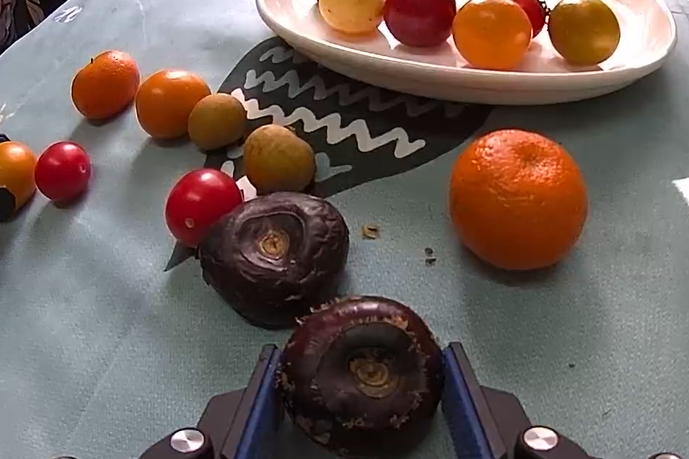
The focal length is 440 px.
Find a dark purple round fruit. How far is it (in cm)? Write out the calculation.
Position in the image: (361, 373)
Edge pixels: (282, 360), (440, 394)
Apparent size = sqrt((440 - 282)**2 + (394 - 360)**2) = 162 px
True size ~ 4.1 cm
Depth = focal length * true size / apparent size = 440 * 4.1 / 162 = 11.1 cm
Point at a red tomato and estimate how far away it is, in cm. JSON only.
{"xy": [205, 194], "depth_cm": 14.5}
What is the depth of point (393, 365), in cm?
10.7
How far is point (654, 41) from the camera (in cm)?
19.2
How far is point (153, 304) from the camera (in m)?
0.147
